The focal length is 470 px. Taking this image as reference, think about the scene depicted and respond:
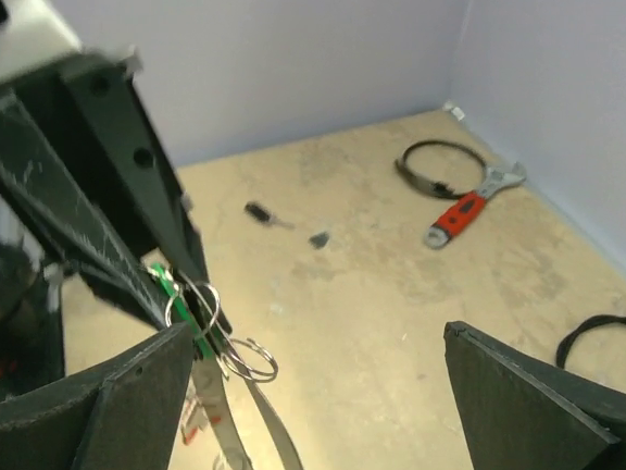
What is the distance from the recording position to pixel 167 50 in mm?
679

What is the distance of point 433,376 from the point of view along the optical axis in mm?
534

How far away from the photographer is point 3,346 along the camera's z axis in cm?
51.7

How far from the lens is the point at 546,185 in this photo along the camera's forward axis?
76.2 cm

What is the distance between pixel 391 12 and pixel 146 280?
728 mm

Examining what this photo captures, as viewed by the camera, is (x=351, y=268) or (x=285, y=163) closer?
(x=351, y=268)

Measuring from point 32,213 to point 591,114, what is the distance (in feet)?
2.336

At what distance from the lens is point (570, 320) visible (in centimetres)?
58.6

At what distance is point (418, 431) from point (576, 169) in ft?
1.550

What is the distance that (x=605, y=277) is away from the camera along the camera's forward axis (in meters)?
0.634

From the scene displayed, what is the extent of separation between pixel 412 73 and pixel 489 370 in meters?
0.857

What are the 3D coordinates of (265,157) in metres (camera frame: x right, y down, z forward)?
(-0.081, -0.134, 0.814)

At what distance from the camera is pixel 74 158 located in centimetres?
20.1

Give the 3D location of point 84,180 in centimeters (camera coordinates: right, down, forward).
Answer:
(-9.9, -2.4, 20.5)

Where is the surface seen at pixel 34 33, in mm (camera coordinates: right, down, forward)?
(-111, -81, 189)

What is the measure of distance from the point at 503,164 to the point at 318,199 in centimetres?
33.4

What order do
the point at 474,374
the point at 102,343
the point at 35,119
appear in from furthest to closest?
the point at 102,343 → the point at 35,119 → the point at 474,374

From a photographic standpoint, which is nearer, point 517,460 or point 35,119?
point 517,460

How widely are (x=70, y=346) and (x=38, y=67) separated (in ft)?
1.481

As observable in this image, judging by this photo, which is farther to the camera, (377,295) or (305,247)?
(305,247)

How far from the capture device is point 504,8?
75.4cm

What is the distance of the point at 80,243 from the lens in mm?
189

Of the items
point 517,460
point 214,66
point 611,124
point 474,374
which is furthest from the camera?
point 214,66
